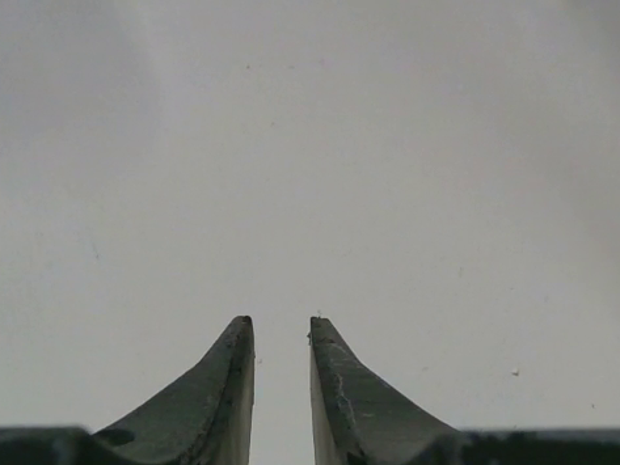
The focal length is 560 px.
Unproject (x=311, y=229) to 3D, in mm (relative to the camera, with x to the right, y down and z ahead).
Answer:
(0, -1, 280)

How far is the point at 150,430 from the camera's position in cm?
7.4

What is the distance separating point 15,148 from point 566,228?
296 millimetres

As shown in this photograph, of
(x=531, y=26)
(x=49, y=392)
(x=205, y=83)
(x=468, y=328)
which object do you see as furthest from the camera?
(x=531, y=26)

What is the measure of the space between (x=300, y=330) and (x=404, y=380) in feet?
0.200

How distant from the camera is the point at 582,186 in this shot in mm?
345

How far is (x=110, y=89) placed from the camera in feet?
0.847

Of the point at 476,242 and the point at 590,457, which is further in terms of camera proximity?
the point at 476,242

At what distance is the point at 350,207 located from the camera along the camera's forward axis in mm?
290

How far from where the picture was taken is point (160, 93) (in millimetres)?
266

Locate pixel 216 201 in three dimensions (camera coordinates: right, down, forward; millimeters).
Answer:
(-44, -15, 267)

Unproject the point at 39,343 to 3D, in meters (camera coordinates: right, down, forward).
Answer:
(-0.114, 0.047, 0.230)

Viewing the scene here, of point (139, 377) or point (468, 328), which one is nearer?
point (139, 377)

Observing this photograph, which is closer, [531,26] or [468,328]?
[468,328]

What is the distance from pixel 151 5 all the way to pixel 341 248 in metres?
0.149

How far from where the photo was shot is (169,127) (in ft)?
0.869

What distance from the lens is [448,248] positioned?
30.6 cm

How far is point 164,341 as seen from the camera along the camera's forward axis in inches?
9.73

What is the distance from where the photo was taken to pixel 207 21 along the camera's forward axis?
280 mm

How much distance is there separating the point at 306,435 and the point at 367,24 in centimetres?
21.7

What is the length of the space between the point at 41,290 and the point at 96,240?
0.031 m

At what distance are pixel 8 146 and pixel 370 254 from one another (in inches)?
6.90

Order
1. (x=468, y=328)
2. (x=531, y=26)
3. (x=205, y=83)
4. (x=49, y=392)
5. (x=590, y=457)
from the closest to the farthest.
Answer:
1. (x=590, y=457)
2. (x=49, y=392)
3. (x=205, y=83)
4. (x=468, y=328)
5. (x=531, y=26)
